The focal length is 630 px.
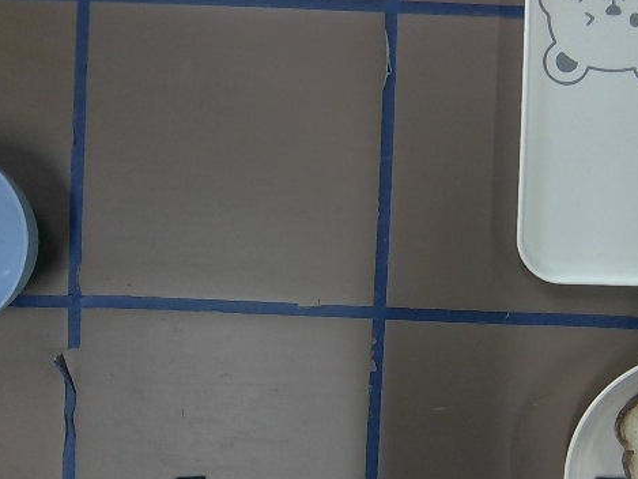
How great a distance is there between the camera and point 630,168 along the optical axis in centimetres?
48.4

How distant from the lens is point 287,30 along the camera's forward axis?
0.499 metres

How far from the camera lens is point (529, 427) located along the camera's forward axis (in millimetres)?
486

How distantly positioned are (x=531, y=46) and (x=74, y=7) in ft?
1.175

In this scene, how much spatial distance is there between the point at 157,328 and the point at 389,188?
0.702 ft

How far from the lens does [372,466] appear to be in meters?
0.491

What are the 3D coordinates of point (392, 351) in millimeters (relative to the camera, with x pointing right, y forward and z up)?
(58, 492, -89)

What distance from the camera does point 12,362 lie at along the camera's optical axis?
1.661 feet

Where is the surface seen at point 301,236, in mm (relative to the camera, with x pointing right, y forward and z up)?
(-14, 497, 3)

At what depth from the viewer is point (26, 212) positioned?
461mm

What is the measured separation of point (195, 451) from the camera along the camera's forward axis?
19.59 inches

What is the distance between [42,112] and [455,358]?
0.378 metres

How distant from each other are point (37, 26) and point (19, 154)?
0.101m

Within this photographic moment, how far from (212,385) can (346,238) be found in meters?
0.157

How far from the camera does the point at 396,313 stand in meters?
0.492

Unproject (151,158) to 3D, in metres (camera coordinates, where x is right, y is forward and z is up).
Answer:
(-0.131, 0.503, 0.063)

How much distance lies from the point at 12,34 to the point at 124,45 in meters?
0.088

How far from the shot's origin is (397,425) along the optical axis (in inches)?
19.31
